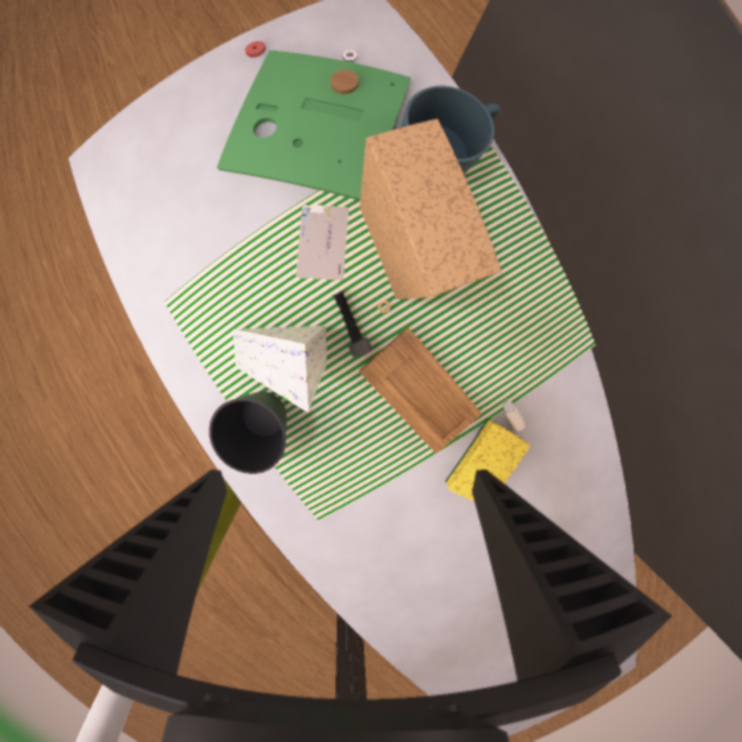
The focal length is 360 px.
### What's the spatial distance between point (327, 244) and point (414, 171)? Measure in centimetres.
20.0 centimetres

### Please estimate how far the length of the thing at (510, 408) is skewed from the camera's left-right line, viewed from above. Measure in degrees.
54°

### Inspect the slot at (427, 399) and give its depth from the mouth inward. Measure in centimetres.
0.7 centimetres

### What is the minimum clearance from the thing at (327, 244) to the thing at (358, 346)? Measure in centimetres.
1.4 centimetres

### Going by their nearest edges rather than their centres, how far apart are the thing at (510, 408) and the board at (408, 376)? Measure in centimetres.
3.1 centimetres

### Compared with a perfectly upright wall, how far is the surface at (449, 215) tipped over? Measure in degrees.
90°

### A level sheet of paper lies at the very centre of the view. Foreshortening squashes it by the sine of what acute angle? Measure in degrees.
79°

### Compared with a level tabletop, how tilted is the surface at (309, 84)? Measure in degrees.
0°

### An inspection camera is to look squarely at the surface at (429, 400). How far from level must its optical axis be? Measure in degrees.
90°

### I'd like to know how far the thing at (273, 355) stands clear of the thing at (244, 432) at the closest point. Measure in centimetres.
2.0 centimetres

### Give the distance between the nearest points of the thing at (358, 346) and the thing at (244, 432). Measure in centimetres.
9.8 centimetres

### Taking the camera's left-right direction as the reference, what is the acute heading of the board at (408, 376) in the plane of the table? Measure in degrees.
48°

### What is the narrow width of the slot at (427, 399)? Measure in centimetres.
3.7 centimetres

